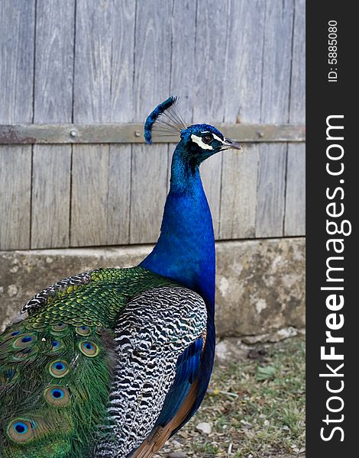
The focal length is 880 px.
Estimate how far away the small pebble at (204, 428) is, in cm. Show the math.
Edges: (195, 428), (211, 428)
Actual size: about 7.3 cm
Size in pixels = 211 - 195 = 16 px
Distance from the camera = focal length * actual size / size in pixels = 880 * 7.3 / 16 = 401.5 cm
